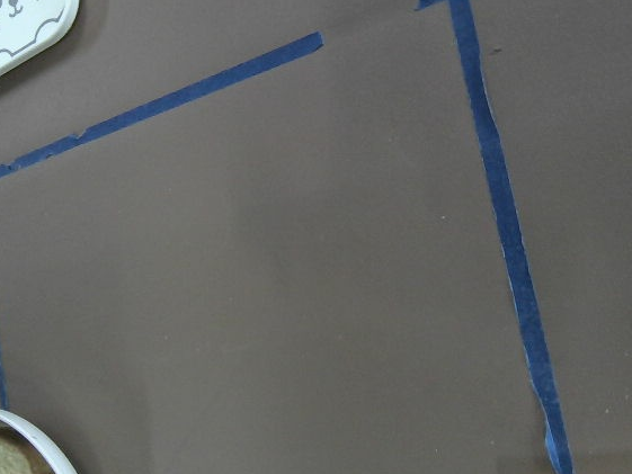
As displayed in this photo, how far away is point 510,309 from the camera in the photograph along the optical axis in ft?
0.830

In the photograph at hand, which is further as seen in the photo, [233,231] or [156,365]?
[156,365]

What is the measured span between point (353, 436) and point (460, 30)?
0.721ft

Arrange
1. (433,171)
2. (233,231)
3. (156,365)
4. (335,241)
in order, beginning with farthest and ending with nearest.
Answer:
(156,365) > (233,231) > (335,241) > (433,171)

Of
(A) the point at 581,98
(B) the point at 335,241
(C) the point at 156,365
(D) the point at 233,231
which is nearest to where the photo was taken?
(A) the point at 581,98

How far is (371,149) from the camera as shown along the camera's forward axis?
27.6 centimetres

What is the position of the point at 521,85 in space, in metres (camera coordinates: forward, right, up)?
(0.245, 0.096, 0.071)

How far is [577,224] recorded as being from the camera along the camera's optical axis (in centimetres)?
24.0

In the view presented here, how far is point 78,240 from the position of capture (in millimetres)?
369

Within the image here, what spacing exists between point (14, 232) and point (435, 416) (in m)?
0.336

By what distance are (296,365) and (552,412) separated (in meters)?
0.133

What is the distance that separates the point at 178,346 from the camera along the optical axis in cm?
33.7

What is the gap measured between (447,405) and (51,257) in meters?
0.296

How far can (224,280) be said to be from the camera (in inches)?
12.59

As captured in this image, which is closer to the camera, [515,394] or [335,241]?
[515,394]

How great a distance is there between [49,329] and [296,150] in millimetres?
243

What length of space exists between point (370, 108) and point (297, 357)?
0.146 m

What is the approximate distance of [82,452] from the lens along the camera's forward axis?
37.8cm

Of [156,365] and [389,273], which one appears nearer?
[389,273]

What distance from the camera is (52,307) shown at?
385 millimetres

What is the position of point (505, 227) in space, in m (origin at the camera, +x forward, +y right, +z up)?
(0.252, 0.091, 0.004)

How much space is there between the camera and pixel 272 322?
307 millimetres

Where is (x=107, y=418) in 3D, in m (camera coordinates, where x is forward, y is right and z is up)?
(0.367, -0.148, -0.128)
